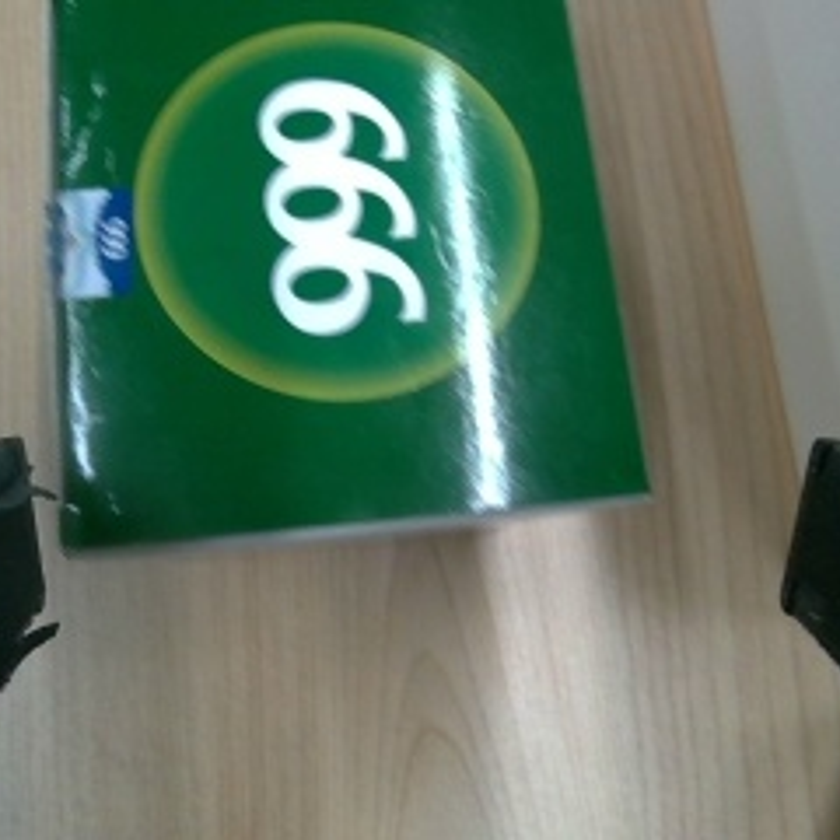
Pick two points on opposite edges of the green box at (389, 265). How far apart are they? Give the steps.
Actual size ≈ 7.4 cm
Edges: (57, 275), (607, 260)
Apparent size = √((607 - 57)² + (275 - 260)²) = 550 px
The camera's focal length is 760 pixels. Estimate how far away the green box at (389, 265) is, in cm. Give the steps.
Depth = focal length · actual size / apparent size = 760 · 7.4 / 550 = 10.2 cm
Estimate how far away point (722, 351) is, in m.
0.182
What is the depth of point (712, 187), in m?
0.190
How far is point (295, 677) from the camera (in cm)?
16.2
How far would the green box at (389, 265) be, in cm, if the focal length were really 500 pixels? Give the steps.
Depth = focal length · actual size / apparent size = 500 · 7.4 / 550 = 6.7 cm
